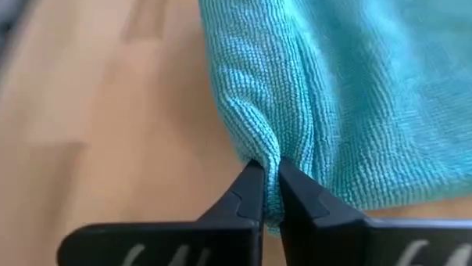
What's the approach distance from the fingertips to the teal towel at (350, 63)? Tell me briefly.
=> Still 3.5 cm.
To point the jaws dead-on at the teal towel, how much should they move horizontally and vertically in the gripper's own frame? Answer in a sentence.
=> The offset is 4.3 cm to the right and 4.1 cm up.
